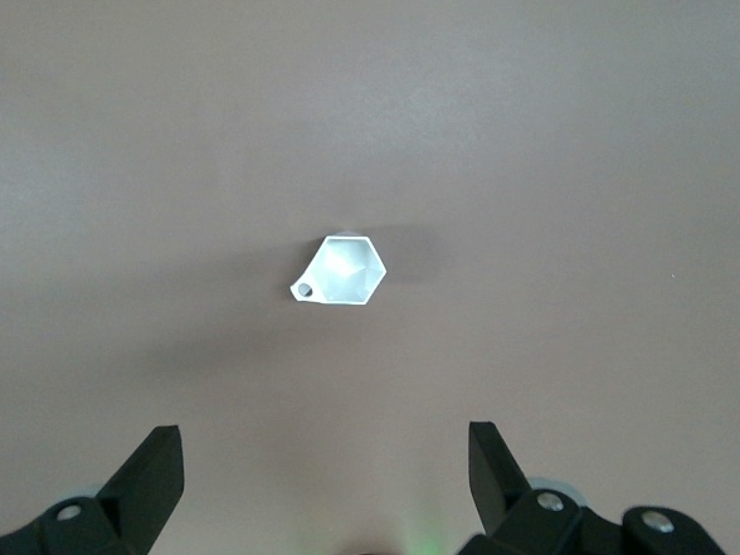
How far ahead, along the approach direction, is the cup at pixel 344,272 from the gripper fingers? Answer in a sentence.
Depth-wise, along the approach, the cup at pixel 344,272 lies in front of the fingers by 16.6 in.
